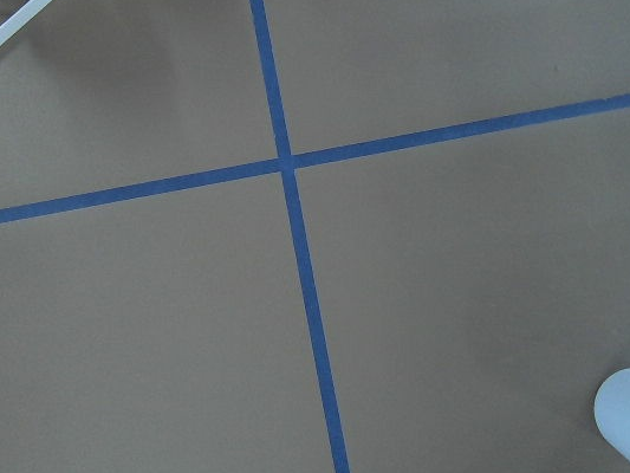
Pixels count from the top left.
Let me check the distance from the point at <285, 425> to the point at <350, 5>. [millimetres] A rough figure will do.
304 millimetres.
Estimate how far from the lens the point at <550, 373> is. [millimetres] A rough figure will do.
383 millimetres.
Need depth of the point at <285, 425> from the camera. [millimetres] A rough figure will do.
378 millimetres.
